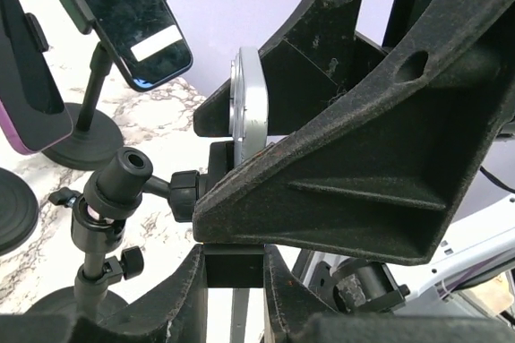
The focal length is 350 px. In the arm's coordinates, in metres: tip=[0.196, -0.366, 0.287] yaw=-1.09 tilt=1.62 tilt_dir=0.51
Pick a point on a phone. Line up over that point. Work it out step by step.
Phone: at (11, 72)
Going straight down, the gripper lands at: (237, 253)
Offset right in the picture ≈ -0.137 m
Offset up in the picture ≈ 0.123 m
Picture right, in the arm's axes = (cos(yaw), sin(yaw)) = (cos(-1.09), sin(-1.09)) = (0.462, -0.887)
Picture up, in the arm's axes = (-sin(yaw), cos(yaw)) = (0.887, 0.462)
Move = offset right × picture right + offset up × picture up = -0.137 × (0.462, -0.887) + 0.123 × (0.887, 0.462) = (0.046, 0.178) m
Goal = tip + move = (0.196, -0.366) + (0.046, 0.178) = (0.242, -0.188) m
Distance to move = √(0.046² + 0.178²) = 0.184 m
Already lined up (within 0.02 m)? 0.184 ≥ 0.02, so no
